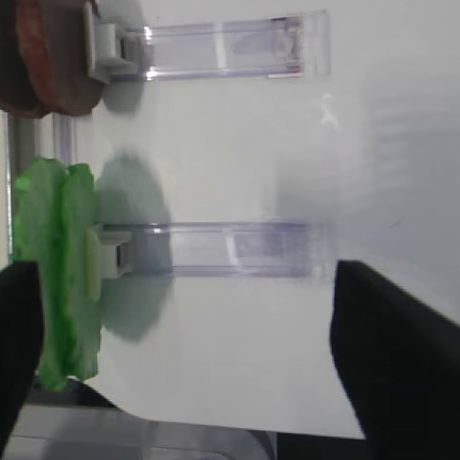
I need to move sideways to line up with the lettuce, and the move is 2.3 inches left.
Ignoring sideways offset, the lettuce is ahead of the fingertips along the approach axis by 4.4 inches.
